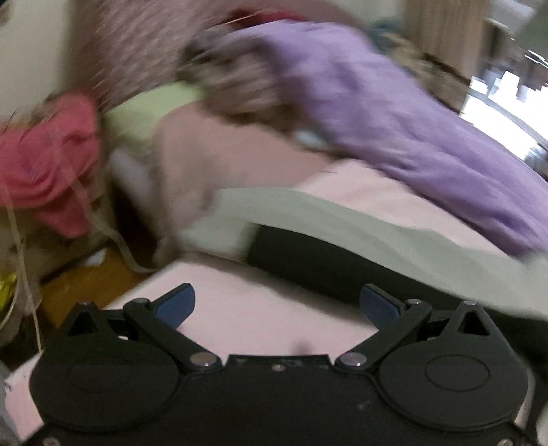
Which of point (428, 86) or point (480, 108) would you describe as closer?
point (428, 86)

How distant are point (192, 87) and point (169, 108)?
0.426 feet

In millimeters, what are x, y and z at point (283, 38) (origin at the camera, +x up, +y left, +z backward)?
(356, -6, -398)

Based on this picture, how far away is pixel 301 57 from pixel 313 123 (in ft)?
0.424

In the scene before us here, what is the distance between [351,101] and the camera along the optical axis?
16.95 inches

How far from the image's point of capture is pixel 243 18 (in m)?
0.553

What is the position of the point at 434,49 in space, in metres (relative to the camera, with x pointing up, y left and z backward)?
(1.384, -1.218, -1.395)

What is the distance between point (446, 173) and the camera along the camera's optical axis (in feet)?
1.254

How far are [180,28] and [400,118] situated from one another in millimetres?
592

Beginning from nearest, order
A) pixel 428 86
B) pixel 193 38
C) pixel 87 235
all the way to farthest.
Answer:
pixel 193 38 → pixel 87 235 → pixel 428 86

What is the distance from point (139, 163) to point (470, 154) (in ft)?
2.440

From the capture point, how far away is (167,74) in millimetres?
535

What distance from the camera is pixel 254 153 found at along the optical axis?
0.419m

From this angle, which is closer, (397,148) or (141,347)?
(141,347)

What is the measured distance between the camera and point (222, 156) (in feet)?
1.323

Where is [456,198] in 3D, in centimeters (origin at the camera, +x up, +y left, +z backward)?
(4.4, -29.5, -35.6)

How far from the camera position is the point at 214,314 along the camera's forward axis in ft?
0.649

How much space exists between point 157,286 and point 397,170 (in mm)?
392

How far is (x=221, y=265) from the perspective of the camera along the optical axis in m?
0.238

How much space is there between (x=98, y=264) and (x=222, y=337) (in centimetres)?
80.9

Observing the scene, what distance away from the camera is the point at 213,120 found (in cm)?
47.7

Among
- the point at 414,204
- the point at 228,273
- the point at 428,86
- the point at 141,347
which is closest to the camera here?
the point at 141,347
